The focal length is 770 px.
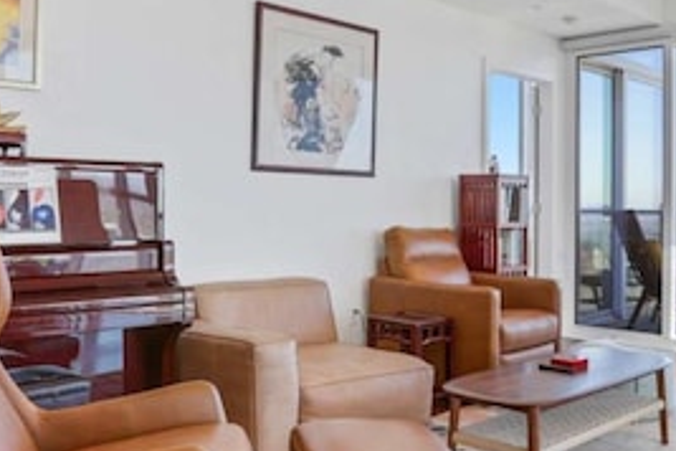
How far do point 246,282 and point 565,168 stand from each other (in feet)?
11.1

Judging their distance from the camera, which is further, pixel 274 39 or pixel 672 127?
pixel 672 127

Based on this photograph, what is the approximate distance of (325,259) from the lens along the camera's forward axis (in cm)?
467

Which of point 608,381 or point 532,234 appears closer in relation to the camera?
point 608,381

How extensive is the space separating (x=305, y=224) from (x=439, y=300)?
90cm

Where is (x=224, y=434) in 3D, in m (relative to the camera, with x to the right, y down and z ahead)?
(-0.32, 0.61, 2.31)

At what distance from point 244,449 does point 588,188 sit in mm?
4869

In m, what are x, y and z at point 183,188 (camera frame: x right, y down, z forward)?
(-0.75, -0.19, 4.02)

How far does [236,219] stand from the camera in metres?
4.25

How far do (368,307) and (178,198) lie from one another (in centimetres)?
147

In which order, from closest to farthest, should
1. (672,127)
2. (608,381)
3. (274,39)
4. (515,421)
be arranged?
1. (608,381)
2. (515,421)
3. (274,39)
4. (672,127)

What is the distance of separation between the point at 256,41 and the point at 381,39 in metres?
0.97

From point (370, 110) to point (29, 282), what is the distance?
244 cm

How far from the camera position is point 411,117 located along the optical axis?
16.9 feet

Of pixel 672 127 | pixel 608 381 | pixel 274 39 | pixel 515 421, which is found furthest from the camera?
pixel 672 127

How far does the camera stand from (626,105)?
20.4 ft

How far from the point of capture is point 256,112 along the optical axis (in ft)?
14.1

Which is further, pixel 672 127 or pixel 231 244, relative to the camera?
pixel 672 127

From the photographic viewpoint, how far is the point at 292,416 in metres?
3.20

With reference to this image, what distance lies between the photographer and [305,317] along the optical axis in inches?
162

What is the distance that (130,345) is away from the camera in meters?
3.40

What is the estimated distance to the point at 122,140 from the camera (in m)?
3.81

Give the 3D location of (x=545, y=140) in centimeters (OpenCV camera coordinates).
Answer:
(179, -72, 634)
